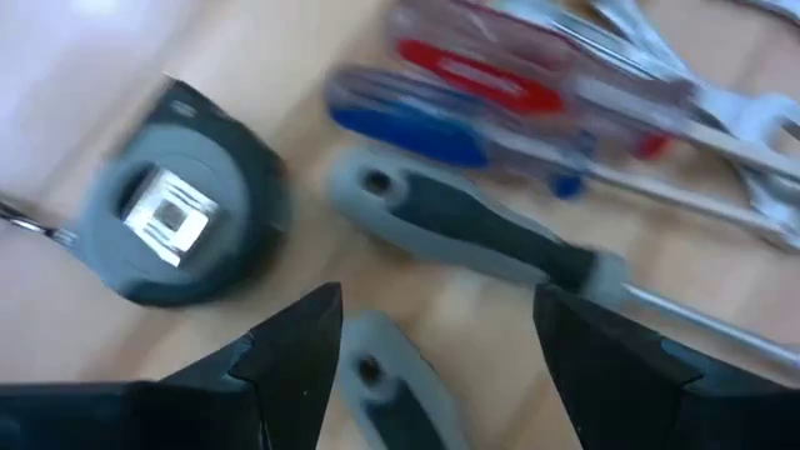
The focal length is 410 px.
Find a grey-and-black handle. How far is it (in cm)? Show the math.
Location: (418, 205)
Edge pixels: (333, 170), (625, 295)
Apparent size = √((625 − 333)² + (295 − 170)²) = 318 px
Real size ≈ 10.1 cm
Distance = focal length × real size ÷ apparent size = 410 × 10.1 ÷ 318 = 13.0 cm
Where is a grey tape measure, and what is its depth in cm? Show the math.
Location: (181, 223)
Edge pixels: (116, 290), (252, 134)
Apparent size = √((252 − 116)² + (290 − 134)²) = 207 px
Real size ≈ 6.1 cm
Distance = focal length × real size ÷ apparent size = 410 × 6.1 ÷ 207 = 12.1 cm
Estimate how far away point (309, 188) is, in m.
0.148
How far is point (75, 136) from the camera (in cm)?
14.9
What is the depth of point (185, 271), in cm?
11.5
